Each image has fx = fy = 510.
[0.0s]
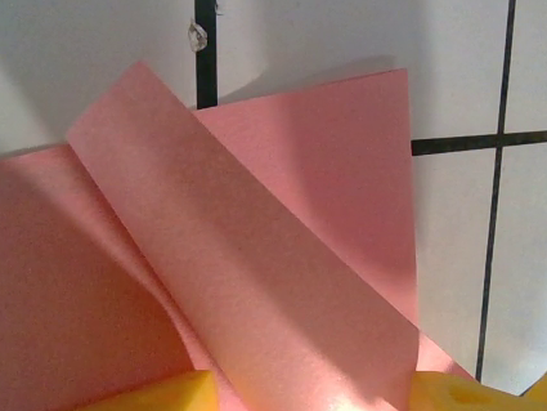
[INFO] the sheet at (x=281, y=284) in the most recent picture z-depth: 0.087 metres.
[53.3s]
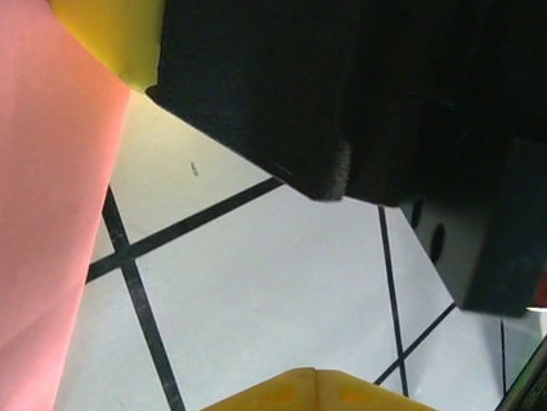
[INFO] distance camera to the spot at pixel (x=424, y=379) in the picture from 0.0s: 0.084 metres.
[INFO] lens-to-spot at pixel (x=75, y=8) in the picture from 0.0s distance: 0.071 metres.
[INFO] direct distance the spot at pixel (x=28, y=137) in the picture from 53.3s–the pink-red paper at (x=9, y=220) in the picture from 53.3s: 0.017 metres.
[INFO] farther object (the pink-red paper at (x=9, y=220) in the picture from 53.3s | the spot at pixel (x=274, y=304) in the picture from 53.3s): The spot at pixel (x=274, y=304) in the picture from 53.3s.
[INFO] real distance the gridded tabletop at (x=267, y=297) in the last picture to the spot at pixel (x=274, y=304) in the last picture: 0.005 metres.
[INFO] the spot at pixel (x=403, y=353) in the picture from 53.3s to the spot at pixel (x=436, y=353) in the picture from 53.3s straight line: 0.032 metres.
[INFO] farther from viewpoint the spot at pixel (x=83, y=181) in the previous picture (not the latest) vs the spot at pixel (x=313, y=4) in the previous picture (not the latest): The spot at pixel (x=313, y=4) in the previous picture (not the latest).
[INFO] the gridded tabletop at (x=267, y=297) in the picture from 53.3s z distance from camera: 0.158 metres.
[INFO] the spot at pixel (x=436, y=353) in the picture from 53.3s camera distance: 0.241 metres.
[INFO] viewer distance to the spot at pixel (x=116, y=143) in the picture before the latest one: 0.076 metres.
